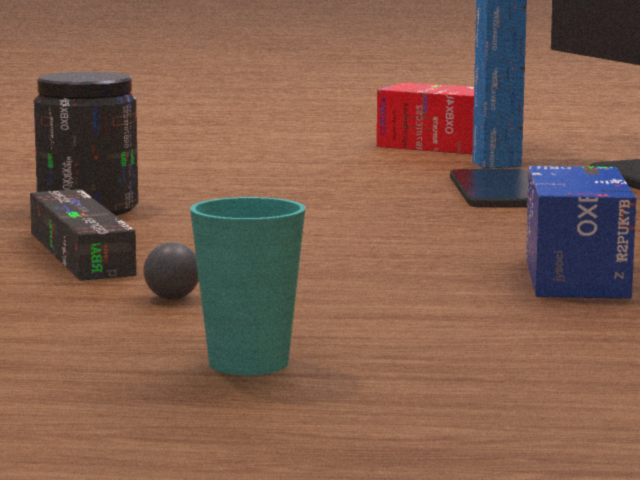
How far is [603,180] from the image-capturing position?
1.196m

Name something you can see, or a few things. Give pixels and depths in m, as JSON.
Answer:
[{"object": "box", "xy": [83, 234], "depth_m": 1.189}]

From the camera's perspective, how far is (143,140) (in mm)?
1858

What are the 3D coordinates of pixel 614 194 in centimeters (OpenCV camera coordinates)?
(20.5, -3.2, 114.1)

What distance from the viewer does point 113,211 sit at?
1.424m

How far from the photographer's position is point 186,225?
4.567ft

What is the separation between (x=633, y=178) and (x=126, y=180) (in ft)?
1.611

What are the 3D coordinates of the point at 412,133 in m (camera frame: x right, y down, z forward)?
(0.101, -0.117, 1.794)

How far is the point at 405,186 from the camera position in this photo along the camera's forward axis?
1578 mm

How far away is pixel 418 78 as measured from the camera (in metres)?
2.472

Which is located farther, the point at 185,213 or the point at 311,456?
the point at 185,213

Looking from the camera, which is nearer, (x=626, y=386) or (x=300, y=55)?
(x=626, y=386)

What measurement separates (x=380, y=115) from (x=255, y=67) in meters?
0.837

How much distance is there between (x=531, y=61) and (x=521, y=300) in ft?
5.337

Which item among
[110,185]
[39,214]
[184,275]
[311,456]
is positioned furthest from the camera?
[110,185]

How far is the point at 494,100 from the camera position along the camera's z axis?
166.8 centimetres

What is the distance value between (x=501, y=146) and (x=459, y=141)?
0.324 feet

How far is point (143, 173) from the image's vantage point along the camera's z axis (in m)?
1.644
